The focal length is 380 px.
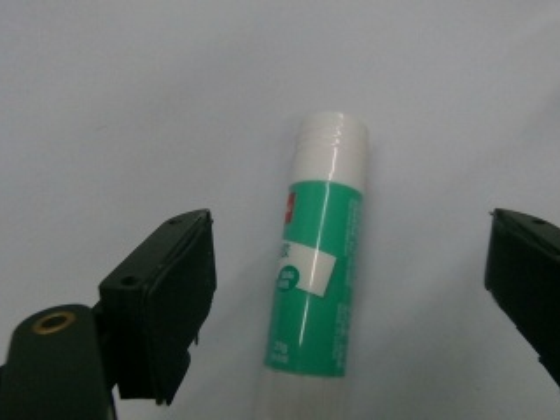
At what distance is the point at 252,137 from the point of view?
156 mm

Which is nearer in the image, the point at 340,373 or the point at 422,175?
the point at 340,373

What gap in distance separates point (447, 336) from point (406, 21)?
135 mm

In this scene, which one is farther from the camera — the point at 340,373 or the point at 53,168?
the point at 53,168

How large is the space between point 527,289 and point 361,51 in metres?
0.124

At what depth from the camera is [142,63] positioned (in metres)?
0.172

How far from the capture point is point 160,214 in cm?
14.9

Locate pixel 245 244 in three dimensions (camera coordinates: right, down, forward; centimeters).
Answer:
(-1.2, 1.3, 14.2)

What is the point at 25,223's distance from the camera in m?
0.153

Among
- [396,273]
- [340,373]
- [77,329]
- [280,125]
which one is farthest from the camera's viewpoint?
[280,125]

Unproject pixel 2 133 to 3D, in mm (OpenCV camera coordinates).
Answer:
(-115, -32, 167)

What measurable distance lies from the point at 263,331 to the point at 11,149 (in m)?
0.128

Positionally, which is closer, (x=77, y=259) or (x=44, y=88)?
(x=77, y=259)

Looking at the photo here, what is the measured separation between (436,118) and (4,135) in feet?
0.587

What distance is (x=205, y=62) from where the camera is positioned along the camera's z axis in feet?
0.557

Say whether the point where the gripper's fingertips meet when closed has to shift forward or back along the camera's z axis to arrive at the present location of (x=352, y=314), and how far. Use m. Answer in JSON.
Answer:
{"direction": "forward", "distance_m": 0.018}

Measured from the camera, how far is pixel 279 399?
10.3 cm

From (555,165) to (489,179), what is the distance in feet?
0.090

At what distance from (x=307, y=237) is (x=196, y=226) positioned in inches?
1.55

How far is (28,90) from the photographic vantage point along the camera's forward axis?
17.3 cm

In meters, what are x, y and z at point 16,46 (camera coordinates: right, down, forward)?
(-0.119, -0.074, 0.181)

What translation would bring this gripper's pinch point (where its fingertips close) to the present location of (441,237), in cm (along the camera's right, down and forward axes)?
(4.1, 0.2, 2.3)

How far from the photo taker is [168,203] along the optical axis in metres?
0.150

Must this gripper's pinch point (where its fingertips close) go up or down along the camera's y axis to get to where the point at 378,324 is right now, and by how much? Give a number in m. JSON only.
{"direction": "down", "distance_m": 0.032}

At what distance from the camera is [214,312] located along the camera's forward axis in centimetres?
13.6

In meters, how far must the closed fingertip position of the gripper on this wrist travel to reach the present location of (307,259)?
0.013

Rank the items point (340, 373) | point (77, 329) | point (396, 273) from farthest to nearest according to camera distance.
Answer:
point (396, 273), point (340, 373), point (77, 329)
